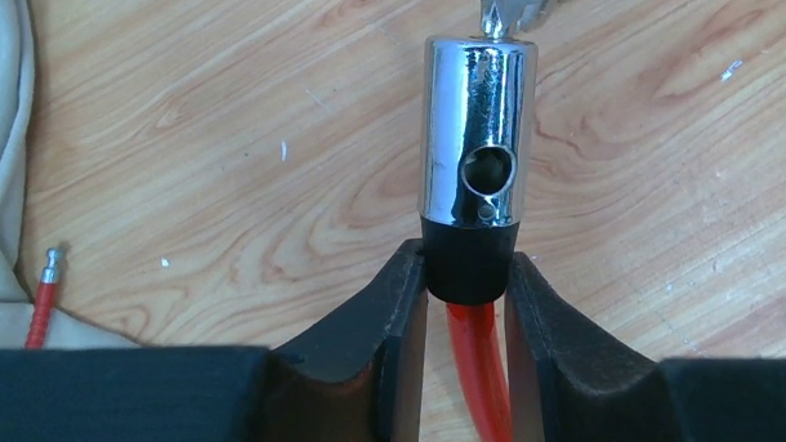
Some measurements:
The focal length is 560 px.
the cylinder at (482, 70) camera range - 118 millimetres.
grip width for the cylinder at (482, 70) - 23 millimetres.
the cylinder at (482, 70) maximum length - 60 millimetres.
